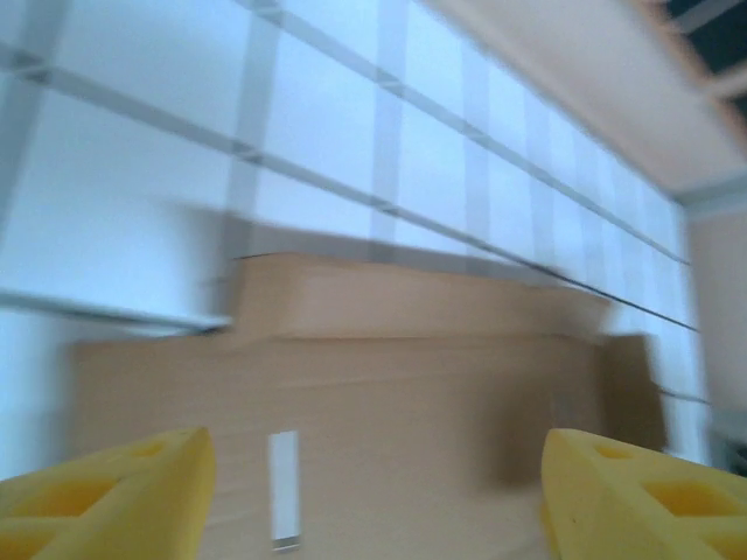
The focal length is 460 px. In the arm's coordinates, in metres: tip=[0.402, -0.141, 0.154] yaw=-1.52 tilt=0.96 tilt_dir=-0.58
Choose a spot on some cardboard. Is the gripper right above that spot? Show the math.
Cardboard: pixel (409, 408)
Where the gripper would land: (162, 424)
Offset right in the picture ≈ 0.149 m
Offset up in the picture ≈ 0.006 m
Picture right, in the arm's axes = (cos(yaw), sin(yaw)) = (cos(-1.52), sin(-1.52)) = (0.051, -0.999)
Picture up, in the arm's axes = (-sin(yaw), cos(yaw)) = (0.999, 0.051)
Move = offset right × picture right + offset up × picture up = 0.149 × (0.051, -0.999) + 0.006 × (0.999, 0.051) = (0.014, -0.149) m
New position = tip + move = (0.402, -0.141) + (0.014, -0.149) = (0.416, -0.290) m
Length of the move = √(0.014² + (-0.149)²) = 0.150 m
Lined up (within 0.02 m)? 0.150 ≥ 0.02, so no
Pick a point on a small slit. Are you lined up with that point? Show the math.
Small slit: pixel (284, 490)
Where the gripper would land: (162, 424)
Offset right in the picture ≈ 0.062 m
Offset up in the picture ≈ -0.033 m
Picture right, in the arm's axes = (cos(yaw), sin(yaw)) = (cos(-1.52), sin(-1.52)) = (0.051, -0.999)
Picture up, in the arm's axes = (-sin(yaw), cos(yaw)) = (0.999, 0.051)
Move = offset right × picture right + offset up × picture up = 0.062 × (0.051, -0.999) + (-0.033) × (0.999, 0.051) = (-0.030, -0.064) m
New position = tip + move = (0.402, -0.141) + (-0.030, -0.064) = (0.372, -0.205) m
Length of the move = √((-0.030)² + (-0.064)²) = 0.071 m
Lined up (within 0.02 m)? 0.071 ≥ 0.02, so no
